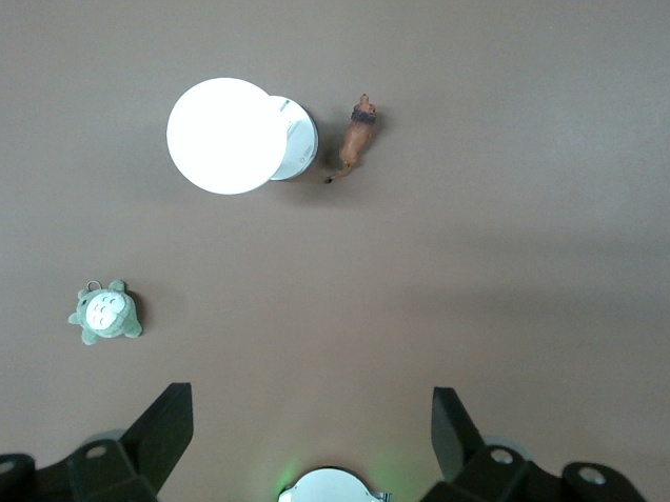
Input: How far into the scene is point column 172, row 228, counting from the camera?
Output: ~65.9 cm
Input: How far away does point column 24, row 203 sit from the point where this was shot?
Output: ~67.0 cm
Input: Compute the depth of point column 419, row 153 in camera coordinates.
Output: ~60.6 cm
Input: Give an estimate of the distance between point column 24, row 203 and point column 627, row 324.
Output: ~98.8 cm
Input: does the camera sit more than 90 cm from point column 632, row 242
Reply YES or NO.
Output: NO
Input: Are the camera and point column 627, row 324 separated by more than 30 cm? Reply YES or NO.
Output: YES
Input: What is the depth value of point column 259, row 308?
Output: ~67.2 cm
